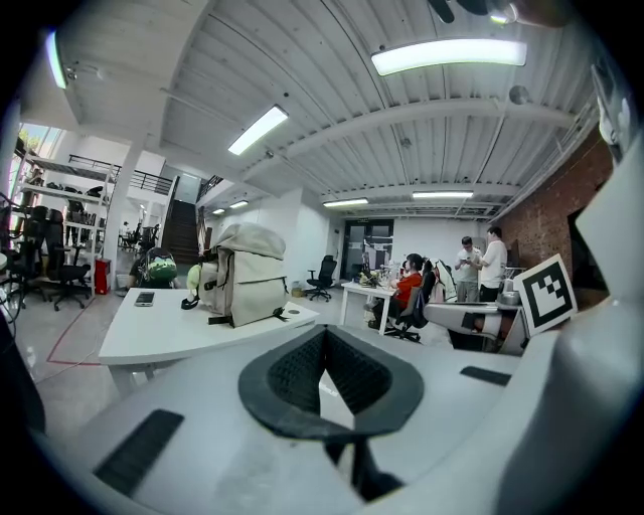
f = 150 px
Determine whether the point at (x=410, y=144) is located at a distance greater than 3 metres from the camera.
No
Determine whether the point at (x=422, y=220) is located at a distance greater than 2 metres from the camera.
Yes
Determine whether the point at (x=240, y=191) is located at a distance greater than 2 metres from the camera.
Yes
Determine whether the point at (x=269, y=141) is located at a distance greater than 1 metre from the camera.
Yes
Determine whether the point at (x=416, y=244) is located at a distance greater than 5.4 metres from the camera.
No
Determine whether the point at (x=307, y=128) is located at a distance greater than 4 metres from the camera.
No
What's the z-distance of the point at (x=326, y=123) from the camera, in m?
1.71 metres
Say how far the point at (x=416, y=244) is from the point at (x=326, y=123). Answer in m.
3.98 metres
